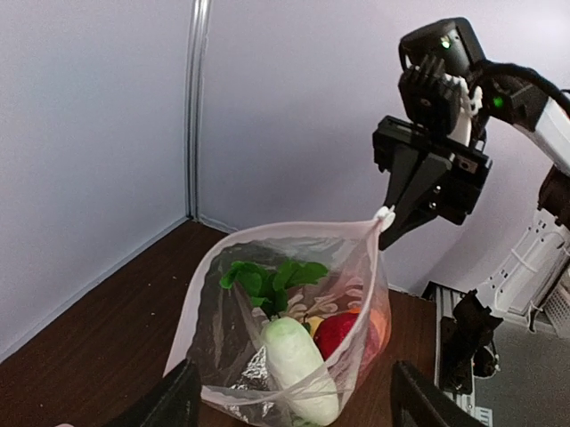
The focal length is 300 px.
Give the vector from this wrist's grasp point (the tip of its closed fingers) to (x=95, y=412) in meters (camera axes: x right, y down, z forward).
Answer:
(-0.301, 0.236, 0.230)

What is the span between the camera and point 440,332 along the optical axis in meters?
0.570

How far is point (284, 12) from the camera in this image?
1.836ft

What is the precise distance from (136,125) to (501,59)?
801 millimetres

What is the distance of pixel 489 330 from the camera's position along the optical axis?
0.425 m

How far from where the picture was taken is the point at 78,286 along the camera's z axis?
1.727ft

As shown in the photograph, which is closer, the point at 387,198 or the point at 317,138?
the point at 387,198

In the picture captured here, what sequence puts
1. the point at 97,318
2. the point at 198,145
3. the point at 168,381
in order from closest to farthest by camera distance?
the point at 168,381 < the point at 97,318 < the point at 198,145

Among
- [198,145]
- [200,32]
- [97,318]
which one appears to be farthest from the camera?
[198,145]

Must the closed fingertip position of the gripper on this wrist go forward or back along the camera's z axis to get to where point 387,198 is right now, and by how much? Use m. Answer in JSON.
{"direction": "forward", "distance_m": 0.119}

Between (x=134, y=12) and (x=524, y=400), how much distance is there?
3.703ft

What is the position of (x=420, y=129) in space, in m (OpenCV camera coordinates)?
(0.105, -0.076, 0.223)

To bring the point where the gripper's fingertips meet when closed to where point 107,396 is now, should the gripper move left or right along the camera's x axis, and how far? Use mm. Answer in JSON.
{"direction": "left", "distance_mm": 292}

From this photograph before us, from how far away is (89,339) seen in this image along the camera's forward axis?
1.414 feet

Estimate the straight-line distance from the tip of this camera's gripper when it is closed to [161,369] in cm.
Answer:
43.8

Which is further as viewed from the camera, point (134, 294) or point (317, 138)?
point (317, 138)

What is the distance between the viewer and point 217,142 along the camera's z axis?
757mm

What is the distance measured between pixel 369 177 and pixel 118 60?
1.982ft

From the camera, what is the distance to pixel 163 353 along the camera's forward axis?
1.473 ft

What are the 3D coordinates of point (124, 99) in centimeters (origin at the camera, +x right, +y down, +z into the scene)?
(-35.8, -26.2, 53.0)

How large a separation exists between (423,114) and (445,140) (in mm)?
51

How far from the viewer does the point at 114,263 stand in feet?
2.037

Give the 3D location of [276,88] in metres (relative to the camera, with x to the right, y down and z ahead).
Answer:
(-0.038, -0.309, 0.645)

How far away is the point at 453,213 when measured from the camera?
0.764 feet

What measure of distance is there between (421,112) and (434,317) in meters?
0.579

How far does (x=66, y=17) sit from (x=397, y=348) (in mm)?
874

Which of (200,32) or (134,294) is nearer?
(134,294)
